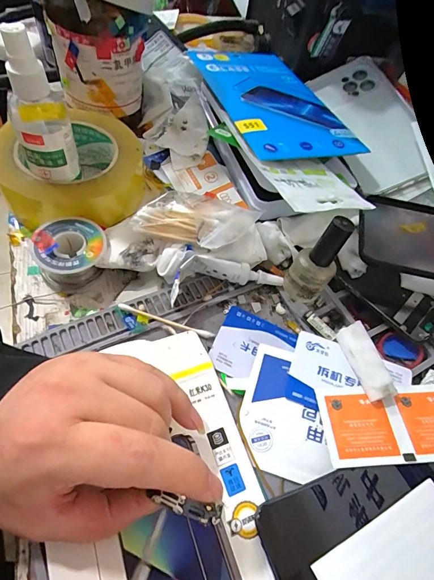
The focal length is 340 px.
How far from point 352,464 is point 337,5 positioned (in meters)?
0.415

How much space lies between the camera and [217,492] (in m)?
0.162

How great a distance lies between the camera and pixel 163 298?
10.92 inches

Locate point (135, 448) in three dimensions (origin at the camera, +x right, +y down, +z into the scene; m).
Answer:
(-0.034, 0.066, 0.143)

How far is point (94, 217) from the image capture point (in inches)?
11.39

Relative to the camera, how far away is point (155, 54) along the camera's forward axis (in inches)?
17.32

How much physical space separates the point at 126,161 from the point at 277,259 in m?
0.157

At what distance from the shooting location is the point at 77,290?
0.899ft

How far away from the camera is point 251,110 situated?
333 millimetres

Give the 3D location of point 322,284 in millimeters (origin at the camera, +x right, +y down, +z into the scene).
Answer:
(83, -4, 272)

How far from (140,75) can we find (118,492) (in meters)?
0.374

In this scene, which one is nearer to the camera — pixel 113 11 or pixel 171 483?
pixel 171 483

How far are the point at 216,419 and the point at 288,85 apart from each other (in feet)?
1.176

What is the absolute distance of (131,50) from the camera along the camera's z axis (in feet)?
1.067

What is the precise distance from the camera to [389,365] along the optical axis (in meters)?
0.257

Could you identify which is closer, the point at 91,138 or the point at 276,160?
the point at 276,160

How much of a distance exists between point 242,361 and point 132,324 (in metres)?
0.087

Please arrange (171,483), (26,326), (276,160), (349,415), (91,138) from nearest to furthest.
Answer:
(171,483) < (349,415) < (26,326) < (276,160) < (91,138)

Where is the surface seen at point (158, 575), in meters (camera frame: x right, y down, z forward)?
(-0.031, 0.150, 0.181)

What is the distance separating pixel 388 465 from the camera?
21.4cm

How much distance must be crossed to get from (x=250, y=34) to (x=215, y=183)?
1.166 feet

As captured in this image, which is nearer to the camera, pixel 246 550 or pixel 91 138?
pixel 246 550

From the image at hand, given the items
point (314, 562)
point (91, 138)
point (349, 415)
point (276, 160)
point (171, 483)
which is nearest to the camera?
point (171, 483)
